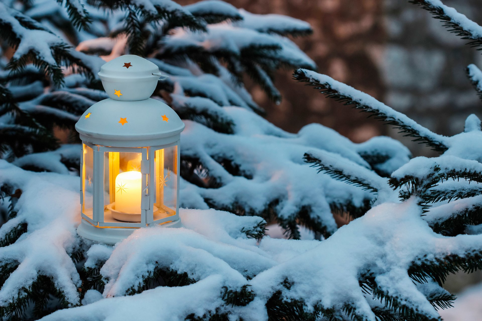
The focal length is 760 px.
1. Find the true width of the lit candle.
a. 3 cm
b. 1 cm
a
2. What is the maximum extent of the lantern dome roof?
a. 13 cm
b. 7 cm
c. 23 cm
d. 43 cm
a
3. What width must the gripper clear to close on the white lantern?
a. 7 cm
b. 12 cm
b
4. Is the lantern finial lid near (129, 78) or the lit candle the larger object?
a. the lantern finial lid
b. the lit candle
a
